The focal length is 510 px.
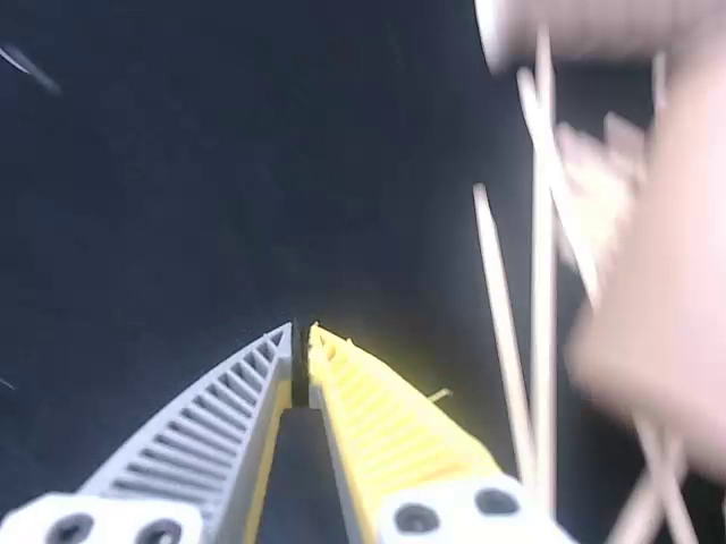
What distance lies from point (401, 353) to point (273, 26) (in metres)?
0.161

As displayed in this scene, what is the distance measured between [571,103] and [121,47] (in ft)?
0.662

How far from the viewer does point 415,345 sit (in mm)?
192

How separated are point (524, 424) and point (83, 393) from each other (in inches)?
6.21

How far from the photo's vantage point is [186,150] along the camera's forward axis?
8.79 inches

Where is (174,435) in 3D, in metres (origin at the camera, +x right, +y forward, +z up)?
(-0.031, 0.092, -0.030)

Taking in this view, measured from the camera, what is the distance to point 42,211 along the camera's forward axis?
0.214 meters

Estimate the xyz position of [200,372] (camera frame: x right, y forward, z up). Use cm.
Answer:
(-5.7, 19.5, -4.0)

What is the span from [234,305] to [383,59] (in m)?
0.127

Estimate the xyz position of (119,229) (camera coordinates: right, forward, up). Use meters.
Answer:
(-0.094, 0.210, 0.015)

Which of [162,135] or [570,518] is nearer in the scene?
[570,518]

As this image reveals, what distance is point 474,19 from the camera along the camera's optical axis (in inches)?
9.27

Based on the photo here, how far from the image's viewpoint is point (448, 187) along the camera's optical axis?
0.705 feet

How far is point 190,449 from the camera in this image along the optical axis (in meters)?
0.090

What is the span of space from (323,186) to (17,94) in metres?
0.146

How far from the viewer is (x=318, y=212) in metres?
0.221

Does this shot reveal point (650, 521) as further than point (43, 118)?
No

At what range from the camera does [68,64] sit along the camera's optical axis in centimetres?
23.9

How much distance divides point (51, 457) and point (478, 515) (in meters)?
0.168

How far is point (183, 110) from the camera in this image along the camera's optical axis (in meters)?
0.228
